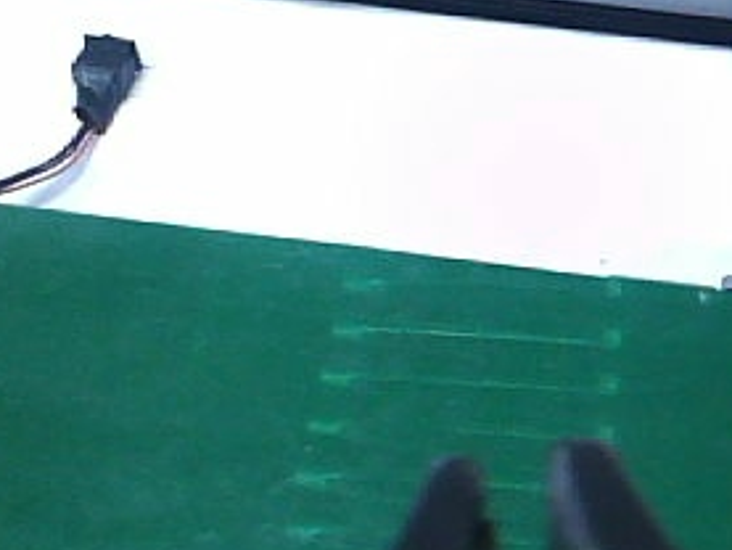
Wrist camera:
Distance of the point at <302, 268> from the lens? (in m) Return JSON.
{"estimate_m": 0.372}
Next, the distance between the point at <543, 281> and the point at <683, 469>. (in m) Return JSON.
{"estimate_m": 0.067}
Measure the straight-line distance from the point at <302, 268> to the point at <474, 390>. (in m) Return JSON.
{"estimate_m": 0.062}
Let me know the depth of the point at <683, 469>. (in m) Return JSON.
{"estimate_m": 0.331}
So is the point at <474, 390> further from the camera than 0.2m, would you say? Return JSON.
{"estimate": true}
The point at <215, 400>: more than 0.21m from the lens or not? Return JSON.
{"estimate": true}
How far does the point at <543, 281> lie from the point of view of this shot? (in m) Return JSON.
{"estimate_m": 0.366}
